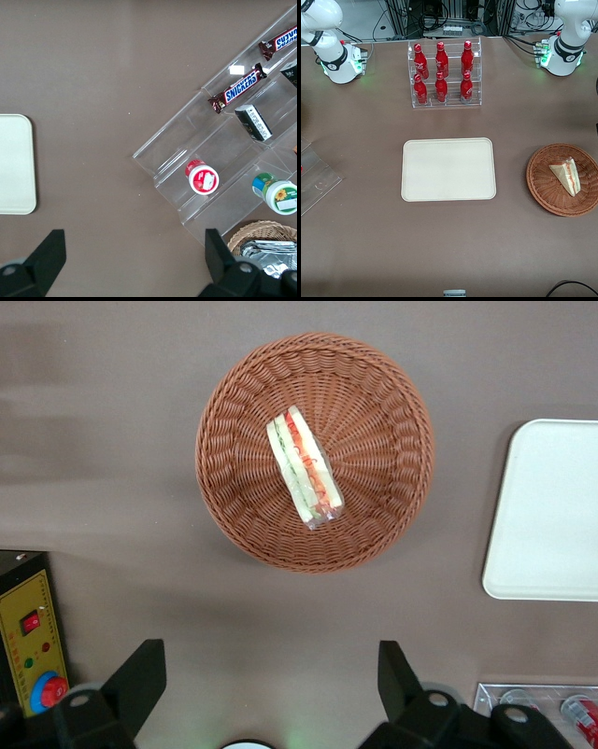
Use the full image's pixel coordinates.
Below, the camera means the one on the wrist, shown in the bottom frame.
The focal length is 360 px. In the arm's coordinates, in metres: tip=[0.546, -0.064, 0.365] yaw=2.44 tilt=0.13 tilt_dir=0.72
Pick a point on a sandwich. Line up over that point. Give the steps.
Sandwich: at (303, 469)
Where the gripper would land: (295, 493)
Offset right in the picture ≈ 0.012 m
Offset up in the picture ≈ 0.046 m
Picture right, in the arm's axes = (cos(yaw), sin(yaw)) = (cos(2.44), sin(2.44)) = (-0.764, 0.645)
Picture up, in the arm's axes = (-sin(yaw), cos(yaw)) = (-0.645, -0.764)
Move = offset right × picture right + offset up × picture up = 0.012 × (-0.764, 0.645) + 0.046 × (-0.645, -0.764) = (-0.039, -0.027) m
Target = tip + move = (0.546, -0.064) + (-0.039, -0.027) = (0.507, -0.091) m
Distance to move = √((-0.039)² + (-0.027)²) = 0.047 m
Lined up already (within 0.02 m)? 0.047 ≥ 0.02, so no
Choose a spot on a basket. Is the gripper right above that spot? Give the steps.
Basket: at (392, 405)
Where the gripper would land: (295, 493)
Offset right in the picture ≈ 0.123 m
Offset up in the picture ≈ 0.116 m
Picture right, in the arm's axes = (cos(yaw), sin(yaw)) = (cos(2.44), sin(2.44)) = (-0.764, 0.645)
Picture up, in the arm's axes = (-sin(yaw), cos(yaw)) = (-0.645, -0.764)
Move = offset right × picture right + offset up × picture up = 0.123 × (-0.764, 0.645) + 0.116 × (-0.645, -0.764) = (-0.169, -0.009) m
Target = tip + move = (0.546, -0.064) + (-0.169, -0.009) = (0.377, -0.073) m
Distance to move = √((-0.169)² + (-0.009)²) = 0.169 m
Lined up (within 0.02 m)? 0.169 ≥ 0.02, so no
